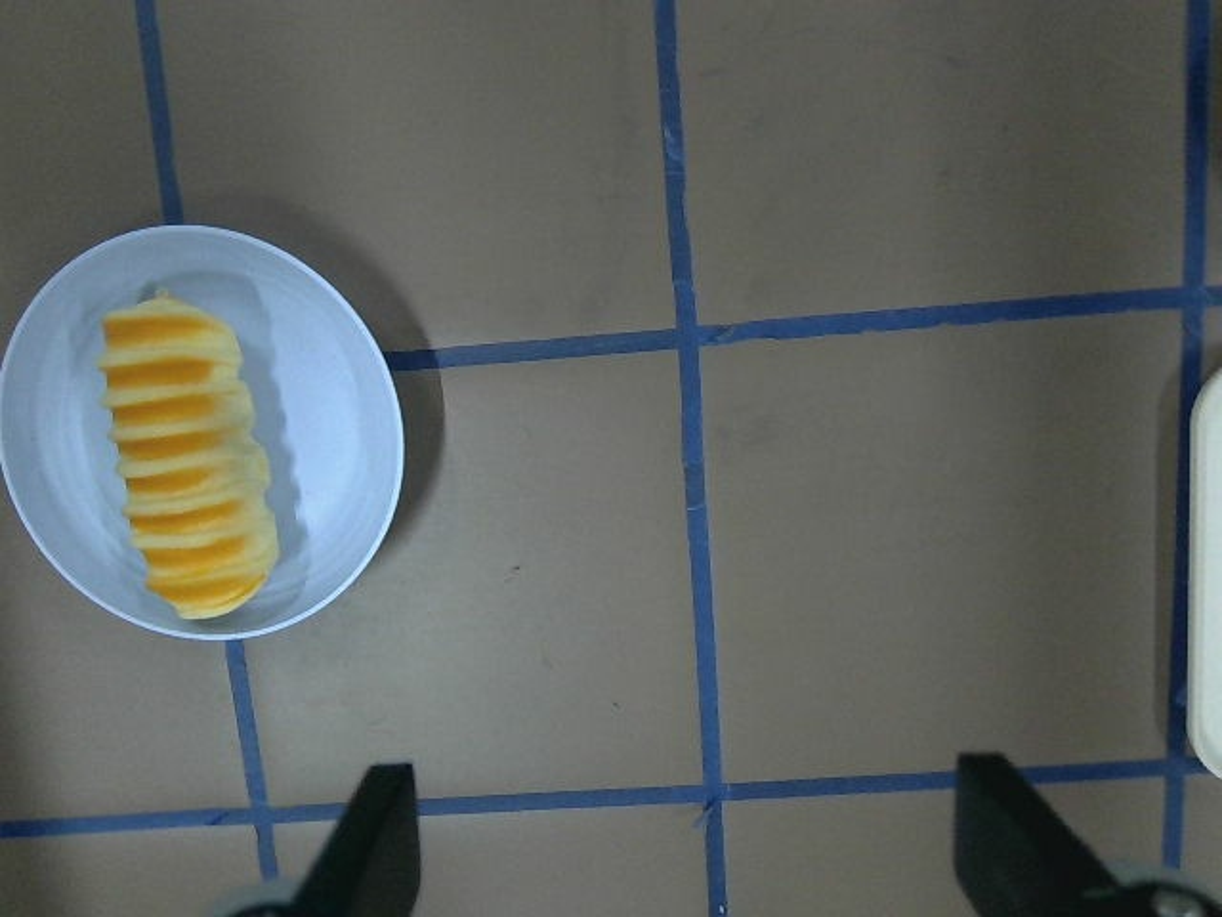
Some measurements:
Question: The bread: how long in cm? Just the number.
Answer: 15.4

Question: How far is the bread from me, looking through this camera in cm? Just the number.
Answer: 40.9

